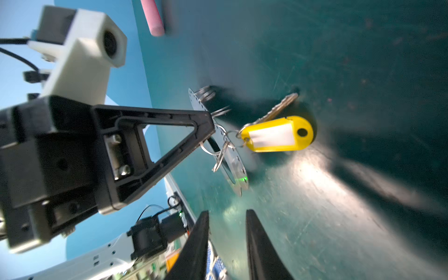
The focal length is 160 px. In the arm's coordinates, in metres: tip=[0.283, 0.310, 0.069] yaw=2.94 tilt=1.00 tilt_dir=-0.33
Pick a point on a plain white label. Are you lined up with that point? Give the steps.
Plain white label: pixel (271, 135)
Where the gripper would land if lowered straight down: (284, 181)
Gap right in the image ≈ -0.006 m
Gap up in the image ≈ 0.038 m
Image right, in the arm's axes = (cos(yaw), sin(yaw)) = (cos(2.94), sin(2.94)) = (-0.980, 0.200)
Image up, in the arm's axes = (-sin(yaw), cos(yaw)) = (-0.200, -0.980)
Move = gap right × image right + gap up × image up = -0.006 × (-0.980, 0.200) + 0.038 × (-0.200, -0.980) = (-0.002, -0.038) m
Target = tip + move = (0.283, 0.310) + (-0.002, -0.038) = (0.281, 0.272) m
Distance to move = √((-0.002)² + (-0.038)²) = 0.038 m
Lined up (within 0.02 m)? 0.038 ≥ 0.02, so no
